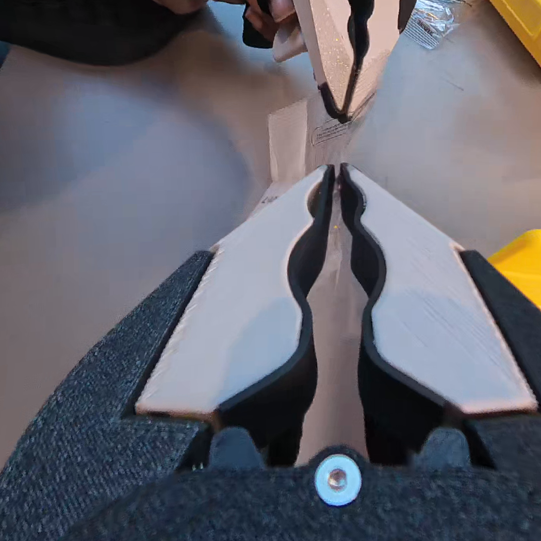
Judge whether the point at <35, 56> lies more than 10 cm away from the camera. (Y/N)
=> Y
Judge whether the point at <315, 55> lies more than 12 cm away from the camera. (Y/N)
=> Y
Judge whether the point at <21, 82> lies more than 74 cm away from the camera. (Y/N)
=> N
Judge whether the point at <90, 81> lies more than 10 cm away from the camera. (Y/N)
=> Y
